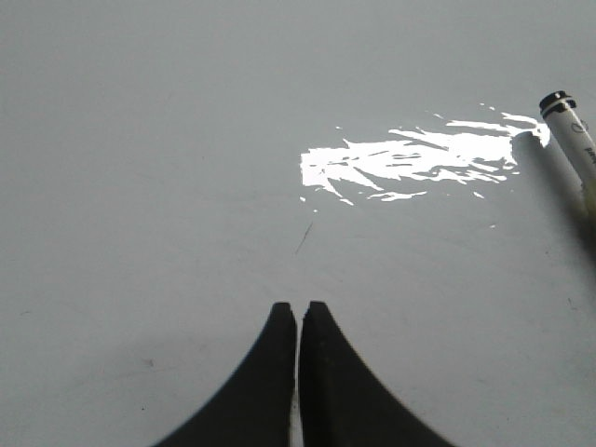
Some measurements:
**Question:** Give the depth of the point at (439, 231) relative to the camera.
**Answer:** Its depth is about 217 millimeters.

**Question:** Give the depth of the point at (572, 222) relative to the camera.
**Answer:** Its depth is about 218 millimeters.

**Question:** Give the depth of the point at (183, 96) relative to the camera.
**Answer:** Its depth is about 244 millimeters.

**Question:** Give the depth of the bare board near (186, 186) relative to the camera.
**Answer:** Its depth is about 224 millimeters.

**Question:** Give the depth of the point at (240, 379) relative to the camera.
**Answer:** Its depth is about 78 millimeters.

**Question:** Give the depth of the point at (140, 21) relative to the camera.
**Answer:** Its depth is about 263 millimeters.

